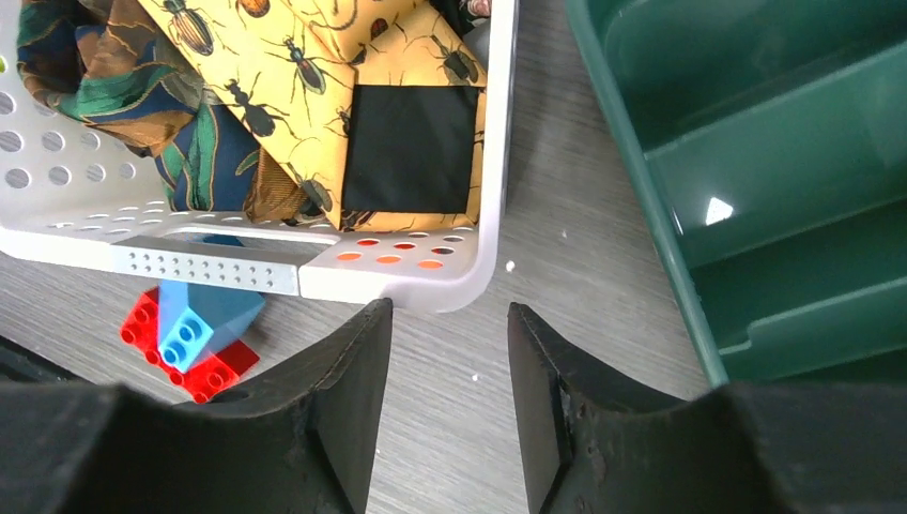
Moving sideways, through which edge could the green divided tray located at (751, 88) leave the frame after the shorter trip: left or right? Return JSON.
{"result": "right"}

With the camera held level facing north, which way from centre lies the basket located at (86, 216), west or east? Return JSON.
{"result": "west"}

